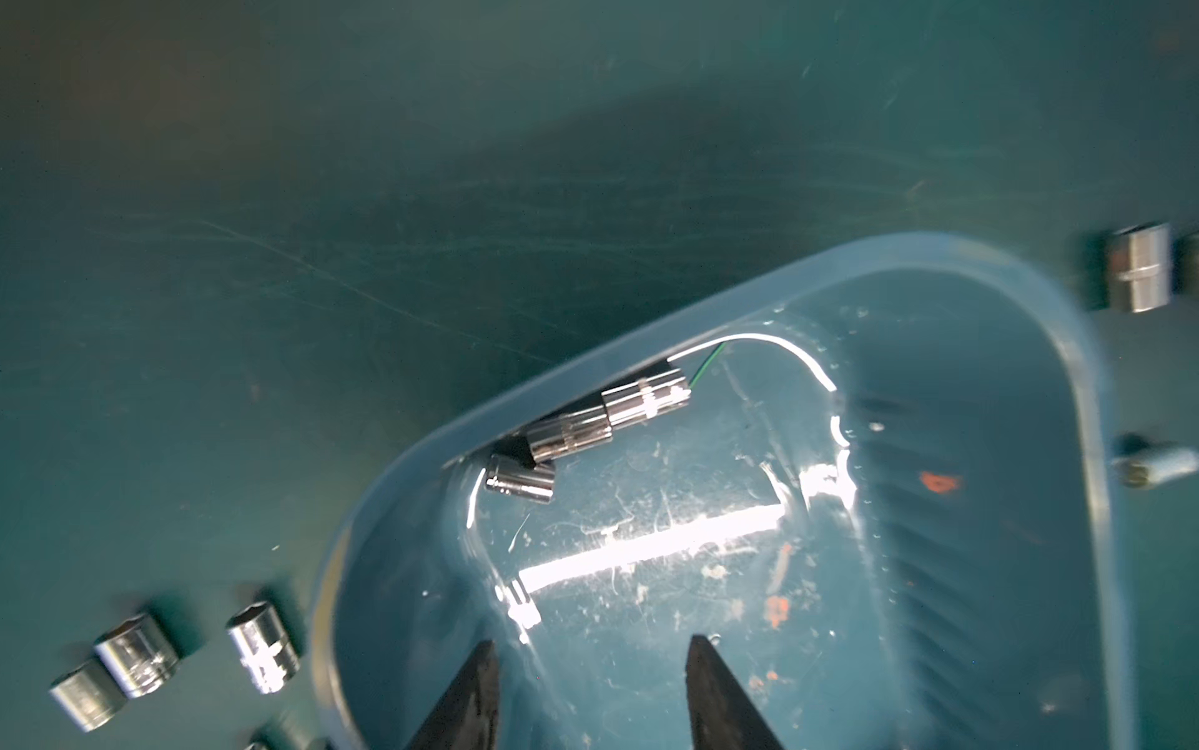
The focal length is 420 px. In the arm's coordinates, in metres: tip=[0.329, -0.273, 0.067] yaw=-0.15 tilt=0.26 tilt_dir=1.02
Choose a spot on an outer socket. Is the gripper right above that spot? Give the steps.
Outer socket: pixel (643, 402)
Where the gripper would land: (580, 512)
Gap right in the picture ≈ 0.021 m
Gap up in the picture ≈ 0.038 m
Picture right, in the arm's axes = (cos(yaw), sin(yaw)) = (cos(-0.15), sin(-0.15)) = (0.989, -0.149)
Picture up, in the arm's axes = (-sin(yaw), cos(yaw)) = (0.149, 0.989)
Move = gap right · picture right + gap up · picture up = 0.021 · (0.989, -0.149) + 0.038 · (0.149, 0.989) = (0.026, 0.034) m
Goal = tip + move = (0.329, -0.273) + (0.026, 0.034) = (0.355, -0.239) m
Length of the move = √(0.026² + 0.034²) = 0.043 m
Lined up (within 0.02 m)? 0.043 ≥ 0.02, so no
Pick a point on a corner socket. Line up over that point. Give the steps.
Corner socket: pixel (520, 479)
Where the gripper would land: (580, 512)
Gap right in the picture ≈ -0.018 m
Gap up in the picture ≈ 0.014 m
Picture right, in the arm's axes = (cos(yaw), sin(yaw)) = (cos(-0.15), sin(-0.15)) = (0.989, -0.149)
Picture up, in the arm's axes = (-sin(yaw), cos(yaw)) = (0.149, 0.989)
Move = gap right · picture right + gap up · picture up = -0.018 · (0.989, -0.149) + 0.014 · (0.149, 0.989) = (-0.016, 0.017) m
Goal = tip + move = (0.329, -0.273) + (-0.016, 0.017) = (0.313, -0.256) m
Length of the move = √((-0.016)² + 0.017²) = 0.023 m
Already lined up (within 0.02 m)? 0.023 ≥ 0.02, so no
